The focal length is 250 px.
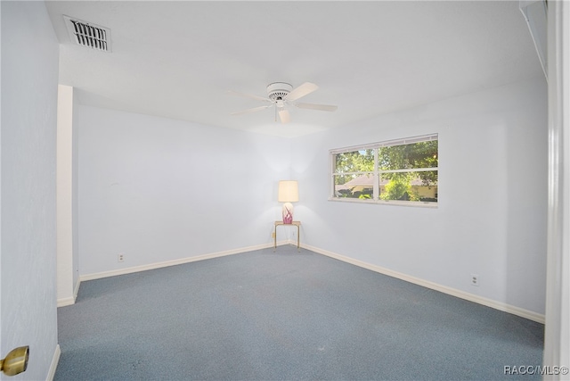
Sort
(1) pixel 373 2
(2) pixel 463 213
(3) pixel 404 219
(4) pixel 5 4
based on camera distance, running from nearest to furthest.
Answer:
(4) pixel 5 4 < (1) pixel 373 2 < (2) pixel 463 213 < (3) pixel 404 219

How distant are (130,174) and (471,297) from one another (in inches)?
189

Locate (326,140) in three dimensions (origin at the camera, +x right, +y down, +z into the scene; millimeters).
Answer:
(789, -950, 4781)

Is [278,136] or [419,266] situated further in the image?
[278,136]

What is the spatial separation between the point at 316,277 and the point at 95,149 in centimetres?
359

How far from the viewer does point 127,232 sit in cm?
373

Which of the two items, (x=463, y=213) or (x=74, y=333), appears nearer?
(x=74, y=333)

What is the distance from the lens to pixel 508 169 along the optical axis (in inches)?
104

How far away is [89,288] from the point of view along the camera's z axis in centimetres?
318

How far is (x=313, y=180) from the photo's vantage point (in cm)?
508

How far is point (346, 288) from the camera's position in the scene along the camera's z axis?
10.6 ft

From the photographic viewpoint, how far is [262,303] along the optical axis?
2811 millimetres

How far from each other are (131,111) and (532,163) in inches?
194

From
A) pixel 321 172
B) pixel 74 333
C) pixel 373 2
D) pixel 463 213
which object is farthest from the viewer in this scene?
pixel 321 172

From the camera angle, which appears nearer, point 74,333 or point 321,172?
point 74,333

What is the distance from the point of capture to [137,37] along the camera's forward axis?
73.5 inches

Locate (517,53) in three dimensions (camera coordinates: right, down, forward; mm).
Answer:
(1918, -1122, 2066)

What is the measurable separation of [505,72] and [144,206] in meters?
4.74

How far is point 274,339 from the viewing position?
7.13ft

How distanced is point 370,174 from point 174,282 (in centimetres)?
339

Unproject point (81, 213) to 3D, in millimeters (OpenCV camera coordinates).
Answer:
(-2763, 314, 3406)

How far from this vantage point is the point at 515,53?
2.07m

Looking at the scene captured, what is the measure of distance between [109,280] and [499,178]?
498cm
